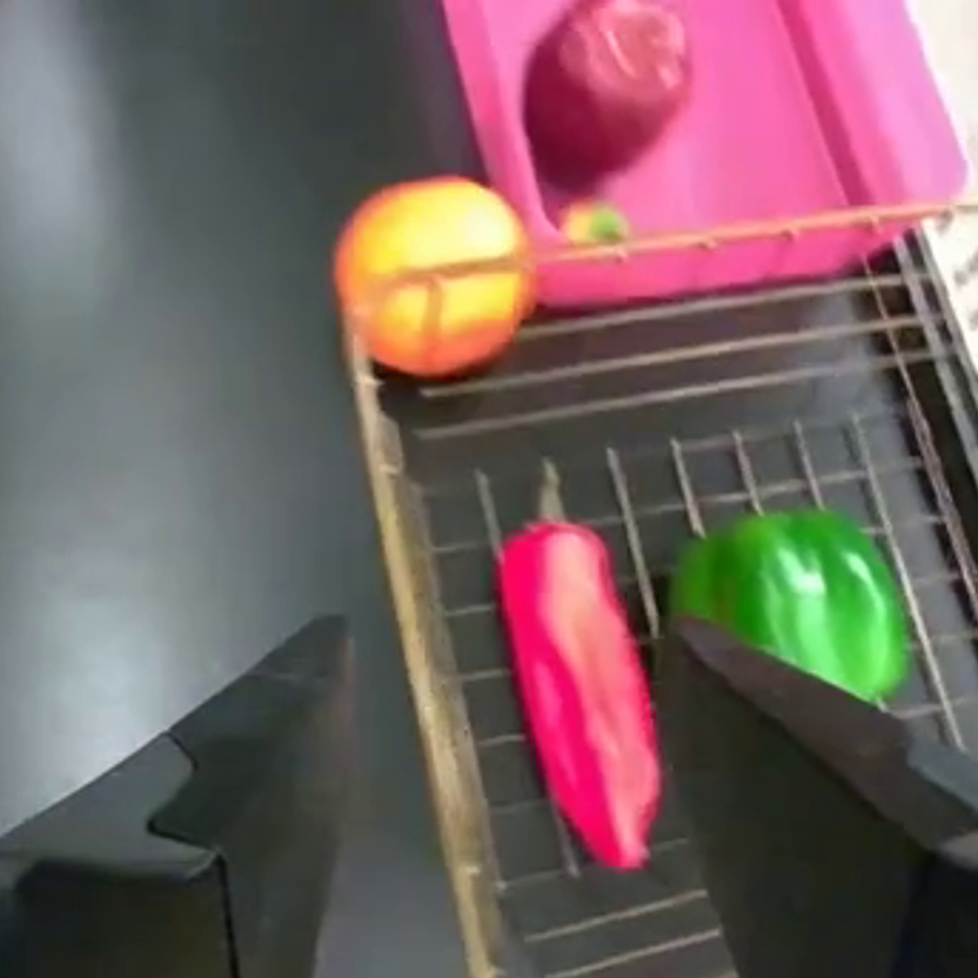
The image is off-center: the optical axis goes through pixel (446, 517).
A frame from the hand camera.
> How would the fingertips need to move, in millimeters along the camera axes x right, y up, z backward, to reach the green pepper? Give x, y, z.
108, -11, -199
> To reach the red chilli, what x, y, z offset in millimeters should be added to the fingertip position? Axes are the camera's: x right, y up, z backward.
38, -45, -224
